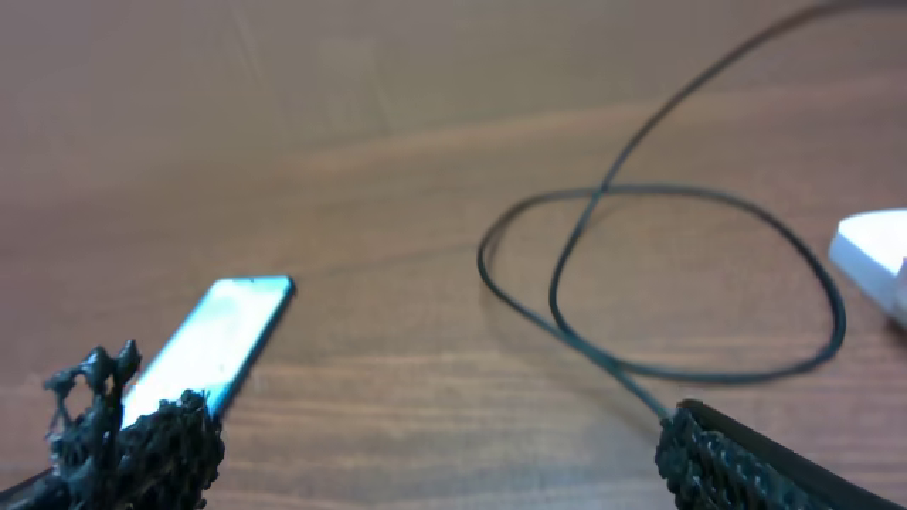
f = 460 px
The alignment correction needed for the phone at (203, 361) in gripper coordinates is 17.0 centimeters to the left and 12.7 centimeters down.
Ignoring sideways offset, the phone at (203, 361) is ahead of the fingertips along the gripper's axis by 18.0 centimeters.
